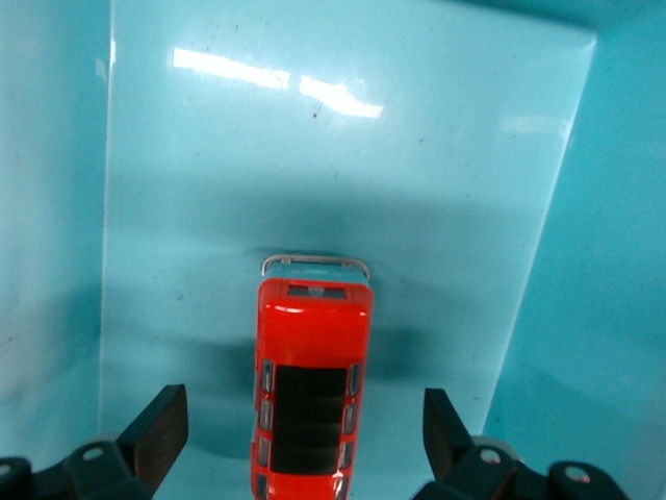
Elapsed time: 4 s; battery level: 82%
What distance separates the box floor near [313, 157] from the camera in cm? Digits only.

19.2

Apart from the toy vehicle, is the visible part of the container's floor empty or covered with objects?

Empty

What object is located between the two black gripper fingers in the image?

A red toy vehicle

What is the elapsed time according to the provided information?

The elapsed time is 4 seconds.

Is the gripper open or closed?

Open

